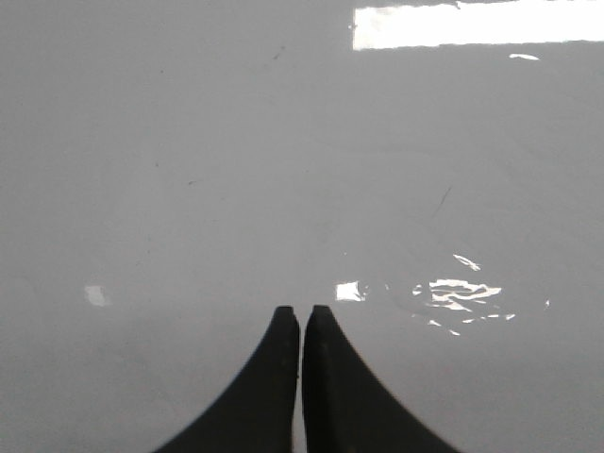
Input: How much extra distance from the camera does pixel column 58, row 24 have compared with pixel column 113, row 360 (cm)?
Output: 3.2 centimetres
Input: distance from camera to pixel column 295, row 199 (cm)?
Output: 20.6 centimetres
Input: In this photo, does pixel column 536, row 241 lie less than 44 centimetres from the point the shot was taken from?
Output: yes
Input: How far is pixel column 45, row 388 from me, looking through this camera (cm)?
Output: 19.0 centimetres
